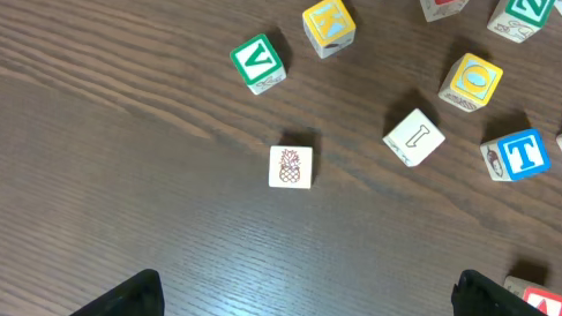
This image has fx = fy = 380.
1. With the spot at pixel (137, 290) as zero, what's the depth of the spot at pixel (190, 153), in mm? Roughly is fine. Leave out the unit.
224
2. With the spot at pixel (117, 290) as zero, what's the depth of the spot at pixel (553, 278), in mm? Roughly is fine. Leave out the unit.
189
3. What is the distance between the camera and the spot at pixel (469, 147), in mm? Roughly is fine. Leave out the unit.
285
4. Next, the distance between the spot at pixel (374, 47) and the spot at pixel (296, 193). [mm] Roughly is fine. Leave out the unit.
133
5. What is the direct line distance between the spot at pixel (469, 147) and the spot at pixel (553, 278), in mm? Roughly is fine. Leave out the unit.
120
